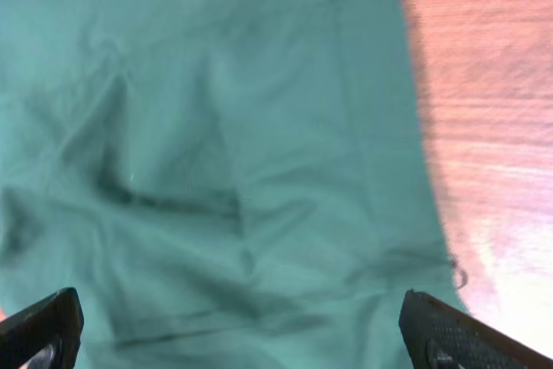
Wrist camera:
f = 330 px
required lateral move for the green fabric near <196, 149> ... left
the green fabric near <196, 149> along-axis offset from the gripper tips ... 0.197 metres
